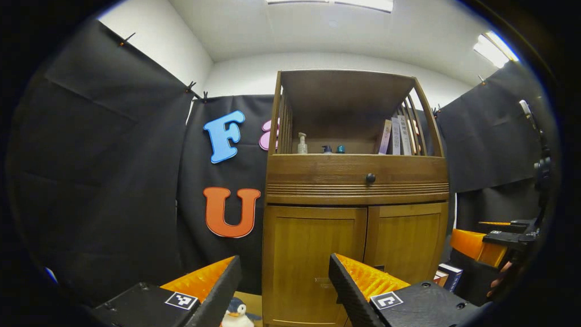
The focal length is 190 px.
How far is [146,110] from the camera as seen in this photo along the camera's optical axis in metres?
0.596

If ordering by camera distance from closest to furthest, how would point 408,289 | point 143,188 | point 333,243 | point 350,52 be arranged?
1. point 408,289
2. point 333,243
3. point 143,188
4. point 350,52

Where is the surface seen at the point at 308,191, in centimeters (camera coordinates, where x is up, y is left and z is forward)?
(-7.6, -4.3, 42.6)

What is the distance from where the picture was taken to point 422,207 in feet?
1.239

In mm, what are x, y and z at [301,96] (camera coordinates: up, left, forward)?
(334, -48, 742)

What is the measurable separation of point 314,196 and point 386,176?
0.191m

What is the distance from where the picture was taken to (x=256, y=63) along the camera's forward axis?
1.722 meters

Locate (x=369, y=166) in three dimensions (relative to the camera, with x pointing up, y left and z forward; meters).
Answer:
(-0.005, -0.198, 0.425)

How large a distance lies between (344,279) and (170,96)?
1.043m

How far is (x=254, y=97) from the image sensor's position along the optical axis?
3.368 feet

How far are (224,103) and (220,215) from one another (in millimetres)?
737

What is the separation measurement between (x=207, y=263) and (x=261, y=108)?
103.2cm

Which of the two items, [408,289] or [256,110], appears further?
[256,110]

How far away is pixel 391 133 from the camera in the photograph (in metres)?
0.624

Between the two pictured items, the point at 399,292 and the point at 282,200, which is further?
the point at 282,200

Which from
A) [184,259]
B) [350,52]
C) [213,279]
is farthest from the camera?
[350,52]

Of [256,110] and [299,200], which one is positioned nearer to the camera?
[299,200]

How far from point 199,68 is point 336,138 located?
1.780 metres

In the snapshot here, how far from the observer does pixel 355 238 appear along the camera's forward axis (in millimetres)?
388

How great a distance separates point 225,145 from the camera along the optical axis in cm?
91.9

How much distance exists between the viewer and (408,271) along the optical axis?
1.115 feet

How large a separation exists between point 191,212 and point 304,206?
682 mm

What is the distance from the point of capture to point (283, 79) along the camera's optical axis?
0.661 metres
